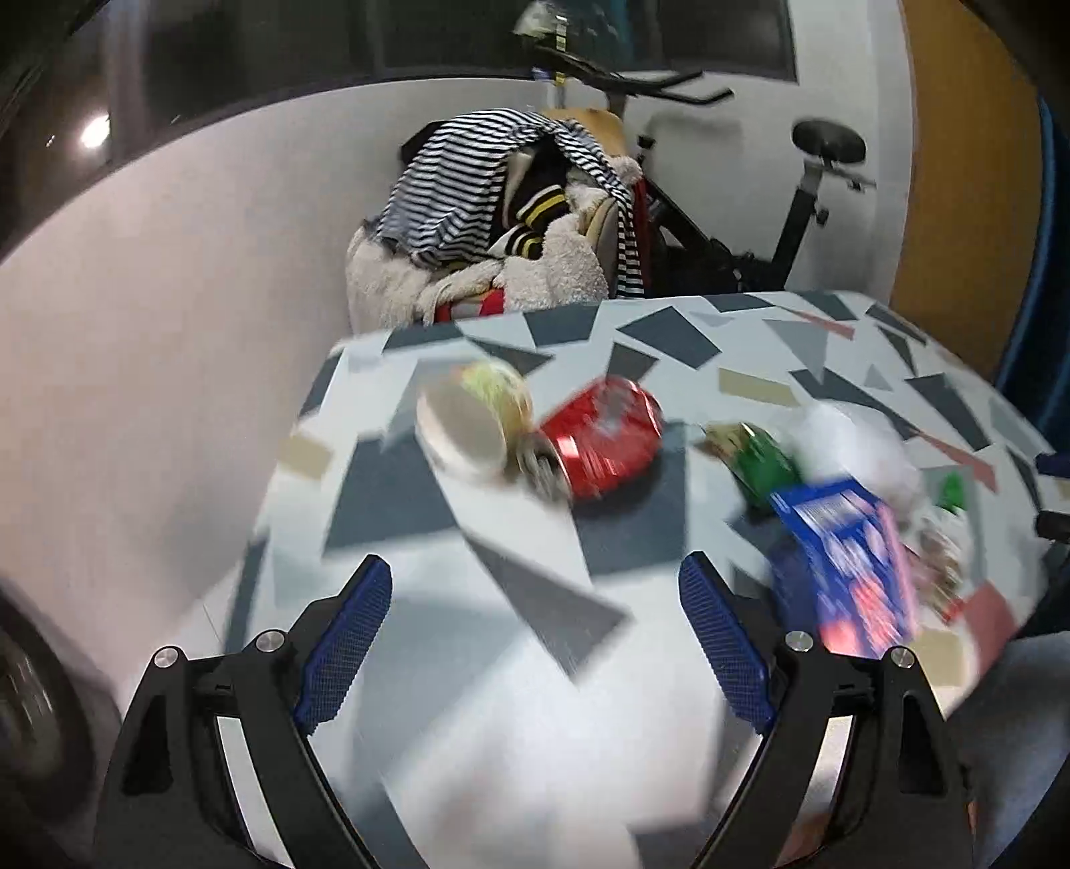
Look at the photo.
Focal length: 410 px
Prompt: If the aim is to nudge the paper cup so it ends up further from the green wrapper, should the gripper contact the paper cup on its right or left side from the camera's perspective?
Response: right

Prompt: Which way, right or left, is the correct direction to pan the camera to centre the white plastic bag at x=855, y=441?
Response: right

